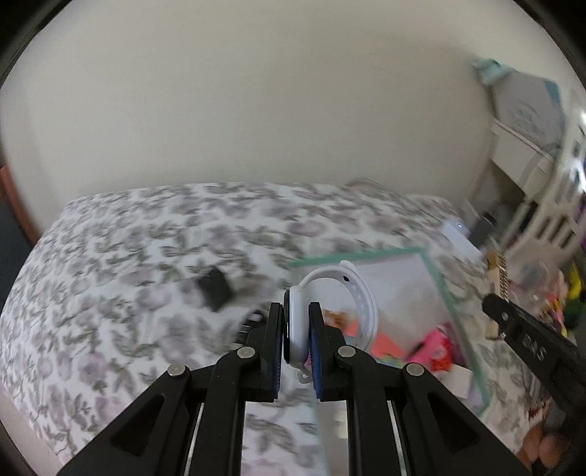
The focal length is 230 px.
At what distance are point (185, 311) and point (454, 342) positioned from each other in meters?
0.394

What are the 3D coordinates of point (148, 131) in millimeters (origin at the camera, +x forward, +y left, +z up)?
(433, 371, 311)

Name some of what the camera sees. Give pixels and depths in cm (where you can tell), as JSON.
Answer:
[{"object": "white smartwatch", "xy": [298, 326], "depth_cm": 9.5}, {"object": "floral tablecloth", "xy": [128, 256], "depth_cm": 35.4}, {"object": "small black block", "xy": [217, 289], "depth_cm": 27.6}, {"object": "glass box", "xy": [366, 254]}]

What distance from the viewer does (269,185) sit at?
505mm

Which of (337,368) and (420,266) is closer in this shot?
(337,368)

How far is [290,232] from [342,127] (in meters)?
0.273

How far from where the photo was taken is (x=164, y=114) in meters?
0.407

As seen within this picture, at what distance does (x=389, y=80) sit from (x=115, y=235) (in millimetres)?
698

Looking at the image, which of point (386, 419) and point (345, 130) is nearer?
point (386, 419)

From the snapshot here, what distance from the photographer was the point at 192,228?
404 millimetres

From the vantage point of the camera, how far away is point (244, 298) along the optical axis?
0.311 metres

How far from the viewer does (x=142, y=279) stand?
0.319 metres

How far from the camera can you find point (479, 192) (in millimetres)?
496

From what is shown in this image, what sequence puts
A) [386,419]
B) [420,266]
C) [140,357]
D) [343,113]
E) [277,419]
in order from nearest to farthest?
[386,419] < [277,419] < [140,357] < [420,266] < [343,113]

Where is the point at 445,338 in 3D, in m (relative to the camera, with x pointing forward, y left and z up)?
(0.235, -0.206, -0.117)

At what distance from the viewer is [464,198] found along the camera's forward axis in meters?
0.529

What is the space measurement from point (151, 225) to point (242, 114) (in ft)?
1.032

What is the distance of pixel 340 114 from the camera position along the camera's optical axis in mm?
419
